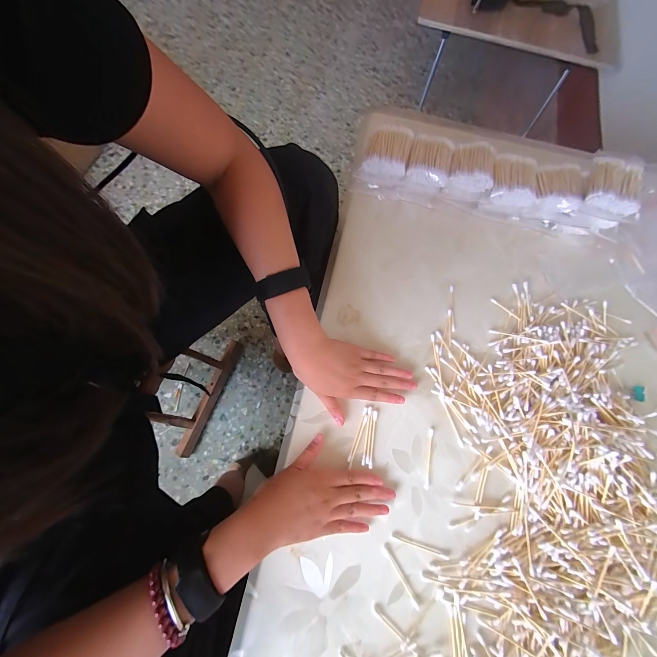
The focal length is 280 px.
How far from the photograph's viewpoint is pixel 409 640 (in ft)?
0.989

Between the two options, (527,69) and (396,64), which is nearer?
(527,69)

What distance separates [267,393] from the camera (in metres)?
0.755

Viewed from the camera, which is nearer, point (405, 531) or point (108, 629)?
point (108, 629)

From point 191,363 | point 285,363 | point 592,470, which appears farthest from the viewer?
point 191,363

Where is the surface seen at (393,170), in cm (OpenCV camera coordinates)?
(9.5, -23.1, 41.0)

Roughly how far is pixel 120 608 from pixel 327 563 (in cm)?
19.5

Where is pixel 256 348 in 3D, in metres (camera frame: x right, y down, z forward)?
(-0.200, 0.055, 0.782)

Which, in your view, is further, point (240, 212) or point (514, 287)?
point (514, 287)

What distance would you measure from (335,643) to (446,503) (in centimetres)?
18.9

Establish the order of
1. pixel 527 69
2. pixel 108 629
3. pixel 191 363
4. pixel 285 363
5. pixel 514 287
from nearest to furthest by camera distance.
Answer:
pixel 108 629, pixel 514 287, pixel 285 363, pixel 191 363, pixel 527 69

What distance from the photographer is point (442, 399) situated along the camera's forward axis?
0.366 m

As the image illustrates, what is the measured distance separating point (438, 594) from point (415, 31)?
1859mm

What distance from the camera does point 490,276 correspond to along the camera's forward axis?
1.382ft

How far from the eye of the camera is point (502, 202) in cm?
41.6

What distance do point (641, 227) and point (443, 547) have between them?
0.550 meters

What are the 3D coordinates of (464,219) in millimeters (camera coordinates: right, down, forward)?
(212, -169, 439)

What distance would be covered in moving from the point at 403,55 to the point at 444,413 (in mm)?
1514

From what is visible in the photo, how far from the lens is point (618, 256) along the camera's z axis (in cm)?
43.3

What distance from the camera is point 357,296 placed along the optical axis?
0.402 meters

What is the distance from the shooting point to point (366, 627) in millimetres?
305

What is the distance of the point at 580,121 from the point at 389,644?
1.587 metres

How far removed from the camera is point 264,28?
1.186 metres
